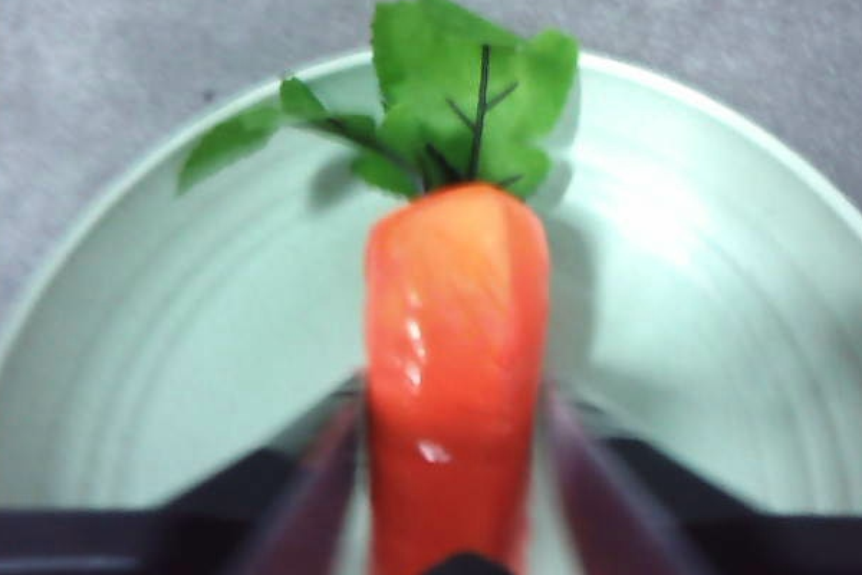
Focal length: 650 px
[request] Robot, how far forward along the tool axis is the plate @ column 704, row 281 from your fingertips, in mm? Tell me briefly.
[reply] 22 mm.
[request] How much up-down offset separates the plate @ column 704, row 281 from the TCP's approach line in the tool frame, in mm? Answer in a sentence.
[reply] Jog 14 mm up.
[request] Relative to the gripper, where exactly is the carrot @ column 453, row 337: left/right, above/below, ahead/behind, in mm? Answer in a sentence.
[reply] The fingertips need to go 1 mm left, 18 mm up and 12 mm back.
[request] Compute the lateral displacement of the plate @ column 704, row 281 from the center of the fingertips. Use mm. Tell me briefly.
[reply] Estimate: 57 mm right.
